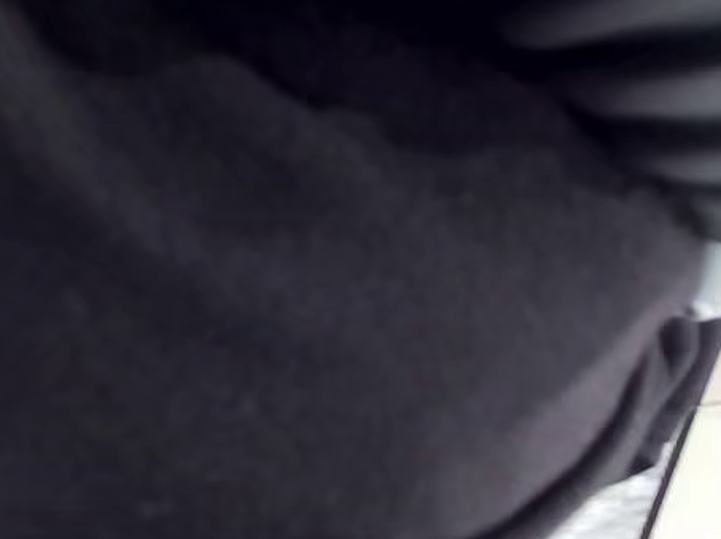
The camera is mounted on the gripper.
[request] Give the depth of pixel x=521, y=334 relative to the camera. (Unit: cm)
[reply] 6.0 centimetres
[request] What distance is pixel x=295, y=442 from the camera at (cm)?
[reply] 6.3 centimetres
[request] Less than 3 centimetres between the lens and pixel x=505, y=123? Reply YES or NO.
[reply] NO
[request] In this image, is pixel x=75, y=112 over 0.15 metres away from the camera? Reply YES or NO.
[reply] NO
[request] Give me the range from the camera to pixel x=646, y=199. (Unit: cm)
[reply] 6.6 centimetres
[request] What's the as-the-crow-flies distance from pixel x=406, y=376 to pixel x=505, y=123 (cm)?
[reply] 3.6 centimetres
